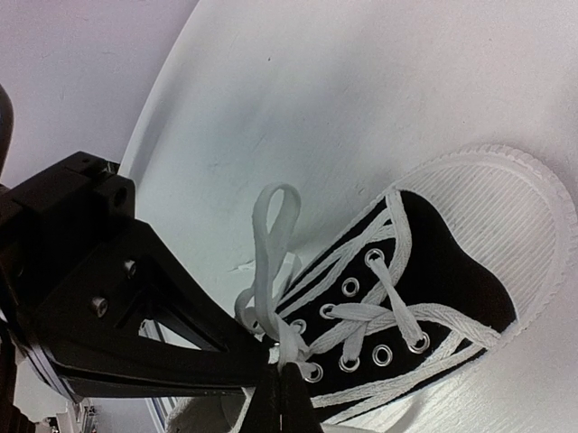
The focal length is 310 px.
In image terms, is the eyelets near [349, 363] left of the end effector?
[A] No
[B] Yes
A
